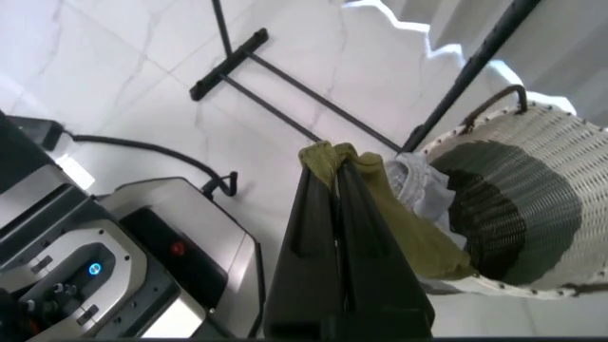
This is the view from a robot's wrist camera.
Depth comparison of the surface at (478, 92) and the surface at (121, 310): the farther is the surface at (478, 92).
The vector from the surface at (205, 120) to the surface at (254, 263) has a length of 61.3 cm.
Seen from the camera, the surface at (254, 263) lies at a depth of 66.7 cm.
Out of the surface at (160, 36) and the surface at (528, 116), the one further from the camera is the surface at (160, 36).
